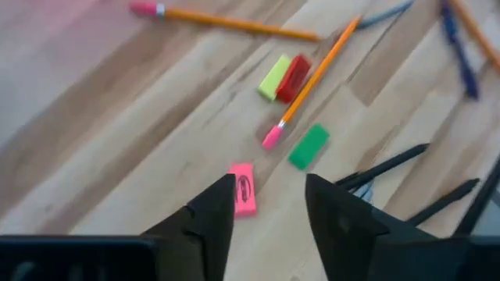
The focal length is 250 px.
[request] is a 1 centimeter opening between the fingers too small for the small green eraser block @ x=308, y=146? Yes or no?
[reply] Yes.
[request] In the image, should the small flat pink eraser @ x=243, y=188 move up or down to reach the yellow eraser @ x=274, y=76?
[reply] Up.
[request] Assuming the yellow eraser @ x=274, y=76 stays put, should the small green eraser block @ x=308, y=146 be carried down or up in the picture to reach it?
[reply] Up.
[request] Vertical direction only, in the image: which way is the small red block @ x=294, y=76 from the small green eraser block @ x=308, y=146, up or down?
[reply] Up.
